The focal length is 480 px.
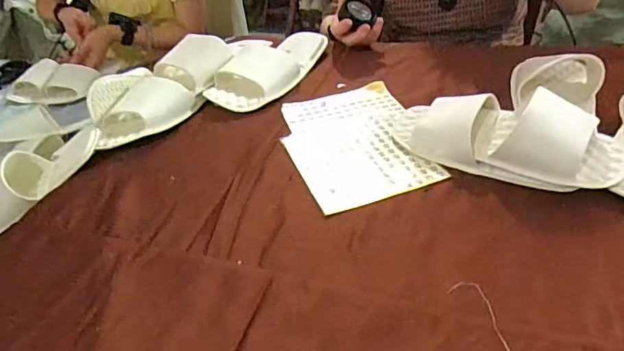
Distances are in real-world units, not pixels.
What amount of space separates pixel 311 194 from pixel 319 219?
42 millimetres

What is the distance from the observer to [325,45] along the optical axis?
858 mm

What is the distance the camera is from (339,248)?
0.49 meters

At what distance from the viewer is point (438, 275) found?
45.7cm

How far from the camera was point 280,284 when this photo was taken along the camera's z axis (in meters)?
0.46

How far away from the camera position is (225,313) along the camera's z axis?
0.44m

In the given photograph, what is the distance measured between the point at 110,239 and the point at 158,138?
212mm

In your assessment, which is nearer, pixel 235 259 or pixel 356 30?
pixel 235 259

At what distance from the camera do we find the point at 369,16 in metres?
0.81

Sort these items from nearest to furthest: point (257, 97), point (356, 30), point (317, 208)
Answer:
1. point (317, 208)
2. point (257, 97)
3. point (356, 30)

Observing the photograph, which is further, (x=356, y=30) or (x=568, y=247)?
(x=356, y=30)

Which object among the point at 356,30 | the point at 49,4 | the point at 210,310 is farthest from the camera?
the point at 49,4

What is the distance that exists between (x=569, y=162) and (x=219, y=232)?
0.38 meters

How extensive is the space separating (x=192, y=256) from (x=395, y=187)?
0.792 ft

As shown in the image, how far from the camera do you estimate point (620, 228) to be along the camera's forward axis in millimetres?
470

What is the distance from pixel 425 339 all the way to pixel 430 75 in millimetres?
498

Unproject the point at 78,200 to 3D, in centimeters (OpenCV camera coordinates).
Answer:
(-28.8, 3.1, 58.8)

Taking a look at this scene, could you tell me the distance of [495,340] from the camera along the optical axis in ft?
1.26

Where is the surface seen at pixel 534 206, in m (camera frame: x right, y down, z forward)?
(0.237, 0.033, 0.509)

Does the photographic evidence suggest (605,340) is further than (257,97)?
No

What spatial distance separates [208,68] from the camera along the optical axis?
788 mm

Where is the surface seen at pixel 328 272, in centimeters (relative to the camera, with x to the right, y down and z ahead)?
(1.6, 9.4, 46.3)

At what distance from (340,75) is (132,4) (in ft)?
2.14
